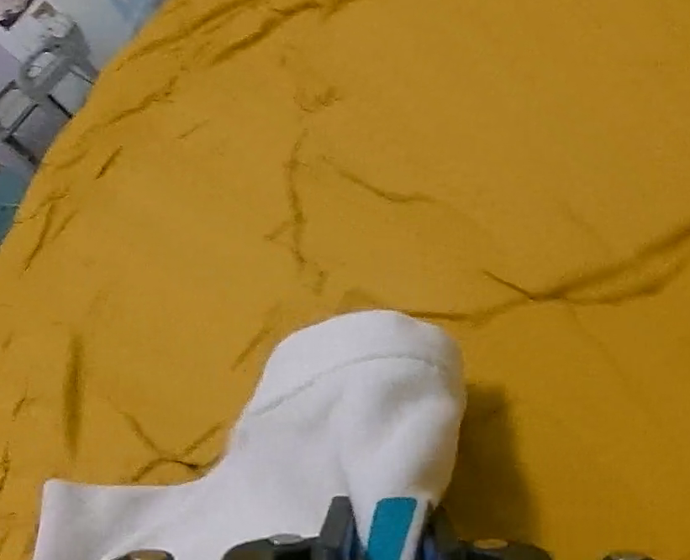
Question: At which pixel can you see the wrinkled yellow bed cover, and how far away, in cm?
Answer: [648, 133], 24.2 cm

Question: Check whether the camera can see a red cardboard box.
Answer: no

